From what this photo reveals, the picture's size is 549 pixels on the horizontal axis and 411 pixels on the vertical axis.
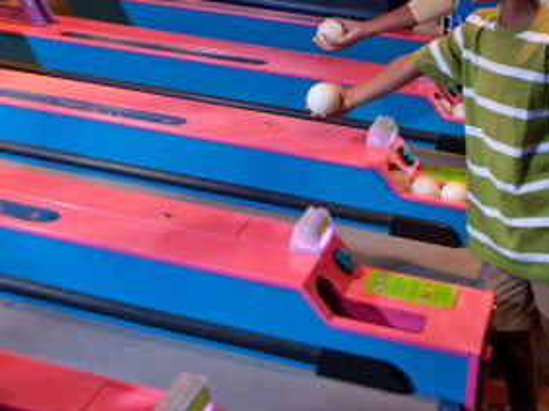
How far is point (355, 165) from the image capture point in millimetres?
2938

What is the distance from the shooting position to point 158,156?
3.12 metres

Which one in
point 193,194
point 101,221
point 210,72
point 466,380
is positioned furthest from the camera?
point 210,72

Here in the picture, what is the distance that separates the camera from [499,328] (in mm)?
2298

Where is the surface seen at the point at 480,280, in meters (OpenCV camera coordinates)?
(0.49, 0.17, 2.68)

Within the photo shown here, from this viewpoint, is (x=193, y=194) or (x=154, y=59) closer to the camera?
(x=193, y=194)

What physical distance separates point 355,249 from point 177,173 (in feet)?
1.92

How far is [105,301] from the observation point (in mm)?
2409

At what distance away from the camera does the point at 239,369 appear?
2.24 m

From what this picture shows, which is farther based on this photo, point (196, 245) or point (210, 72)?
point (210, 72)

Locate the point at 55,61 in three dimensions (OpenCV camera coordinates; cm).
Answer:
(-80, -53, 394)

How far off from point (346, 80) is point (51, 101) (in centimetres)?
99

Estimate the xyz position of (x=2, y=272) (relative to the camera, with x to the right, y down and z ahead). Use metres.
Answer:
(-0.62, 0.15, 2.49)

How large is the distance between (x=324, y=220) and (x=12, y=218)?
2.38 feet

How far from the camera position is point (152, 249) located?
2.36 metres

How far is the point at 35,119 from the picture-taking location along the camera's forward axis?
322 centimetres

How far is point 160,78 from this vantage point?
3803 mm

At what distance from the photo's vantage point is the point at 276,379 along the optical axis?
220 centimetres

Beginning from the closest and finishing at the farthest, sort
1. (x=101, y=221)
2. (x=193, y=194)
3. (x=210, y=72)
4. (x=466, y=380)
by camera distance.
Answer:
(x=466, y=380)
(x=101, y=221)
(x=193, y=194)
(x=210, y=72)

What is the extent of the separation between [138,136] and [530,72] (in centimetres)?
138

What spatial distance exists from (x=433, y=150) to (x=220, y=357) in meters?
1.45

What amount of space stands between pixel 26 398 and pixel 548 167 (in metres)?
1.06

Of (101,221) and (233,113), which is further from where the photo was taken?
(233,113)
